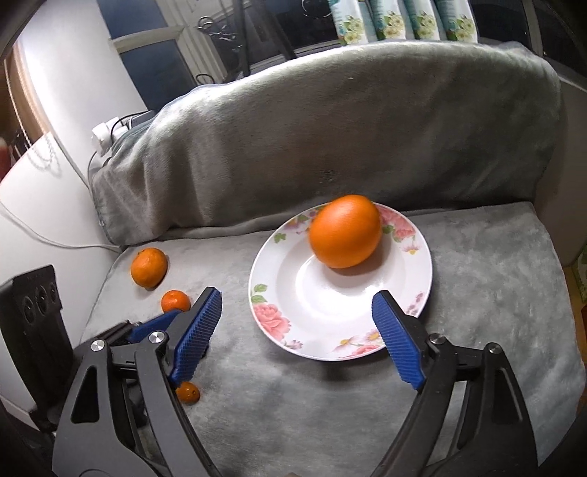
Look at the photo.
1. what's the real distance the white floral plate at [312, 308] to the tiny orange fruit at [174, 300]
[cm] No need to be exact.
Straight line: 18 centimeters.
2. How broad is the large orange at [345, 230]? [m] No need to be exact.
Around 0.07 meters, I'd say.
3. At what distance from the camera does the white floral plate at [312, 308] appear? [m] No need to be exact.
Close to 0.21 meters.
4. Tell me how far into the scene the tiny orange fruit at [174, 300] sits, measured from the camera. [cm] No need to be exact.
The camera is 25 centimeters from the tiny orange fruit at [174, 300].
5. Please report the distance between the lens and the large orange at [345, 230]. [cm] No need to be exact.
Roughly 19 centimeters.
